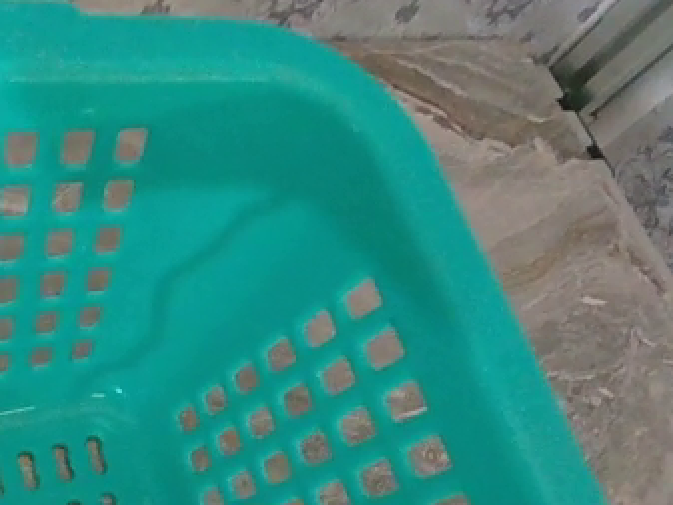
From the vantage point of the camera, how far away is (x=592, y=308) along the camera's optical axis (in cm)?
32.0

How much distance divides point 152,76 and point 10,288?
6.6 cm

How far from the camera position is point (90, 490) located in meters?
0.187

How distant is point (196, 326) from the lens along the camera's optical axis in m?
0.190

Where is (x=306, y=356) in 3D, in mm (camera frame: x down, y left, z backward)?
(22, 7, -169)

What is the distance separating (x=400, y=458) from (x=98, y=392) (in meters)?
0.089

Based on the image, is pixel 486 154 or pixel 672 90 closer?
pixel 486 154

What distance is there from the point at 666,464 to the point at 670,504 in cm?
1.5

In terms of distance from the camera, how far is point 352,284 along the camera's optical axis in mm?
156

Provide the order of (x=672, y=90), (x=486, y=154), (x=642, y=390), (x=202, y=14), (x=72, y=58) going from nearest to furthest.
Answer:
(x=72, y=58)
(x=202, y=14)
(x=642, y=390)
(x=486, y=154)
(x=672, y=90)

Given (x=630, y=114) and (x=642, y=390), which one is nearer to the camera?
(x=642, y=390)

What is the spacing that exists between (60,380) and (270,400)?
0.182 ft

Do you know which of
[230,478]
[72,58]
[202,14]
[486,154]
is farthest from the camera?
[486,154]

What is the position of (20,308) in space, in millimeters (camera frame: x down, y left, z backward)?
(12, 70, -165)

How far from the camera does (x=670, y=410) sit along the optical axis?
0.311 metres

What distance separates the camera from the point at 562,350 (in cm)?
30.0

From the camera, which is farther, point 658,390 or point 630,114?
point 630,114

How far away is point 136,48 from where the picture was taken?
0.122 m

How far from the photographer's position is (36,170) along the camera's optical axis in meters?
0.131

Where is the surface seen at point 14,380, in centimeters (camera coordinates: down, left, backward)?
(3.1, 7.9, -18.2)

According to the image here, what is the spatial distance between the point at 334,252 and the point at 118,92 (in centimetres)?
5.6

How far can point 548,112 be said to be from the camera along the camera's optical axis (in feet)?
1.225
